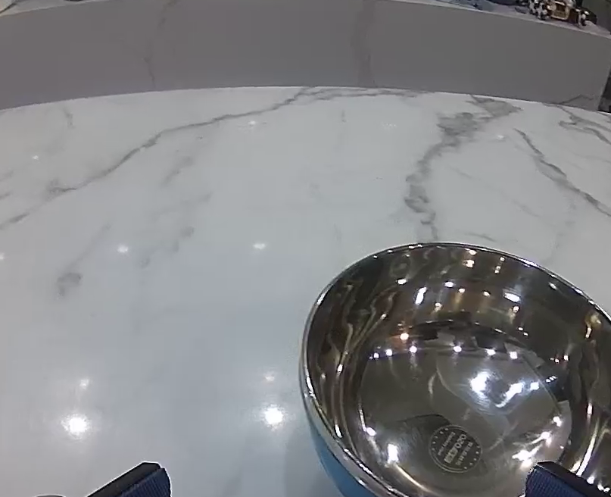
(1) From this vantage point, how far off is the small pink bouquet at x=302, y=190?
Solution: Can't see any small pink bouquet.
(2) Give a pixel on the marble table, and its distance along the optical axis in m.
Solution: x=113, y=254, 0.331 m
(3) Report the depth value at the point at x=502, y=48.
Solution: 1.429 m.
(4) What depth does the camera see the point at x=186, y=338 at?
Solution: 0.281 m.
